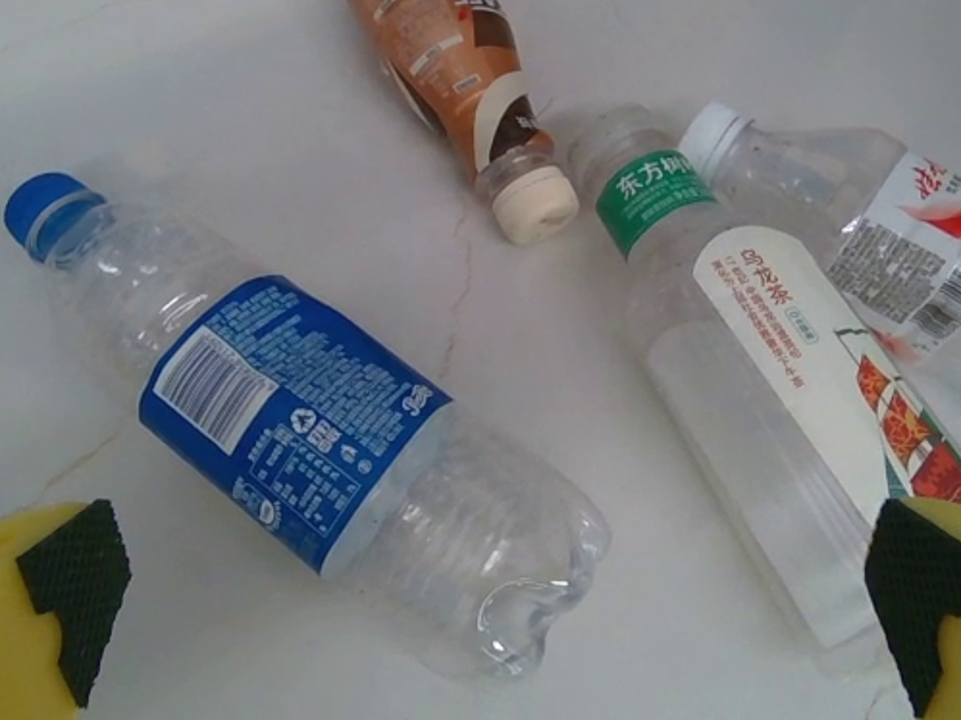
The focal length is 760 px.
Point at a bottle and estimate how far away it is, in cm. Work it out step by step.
Pixel: (393, 493)
Opposite edges: (228, 493), (352, 323)
Apparent size = √((352 − 228)² + (493 − 323)²) = 210 px
Actual size ≈ 6.2 cm
Distance = focal length × actual size ÷ apparent size = 760 × 6.2 ÷ 210 = 22.4 cm
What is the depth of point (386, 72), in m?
0.33
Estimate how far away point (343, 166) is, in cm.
33.0
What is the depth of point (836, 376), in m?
0.22
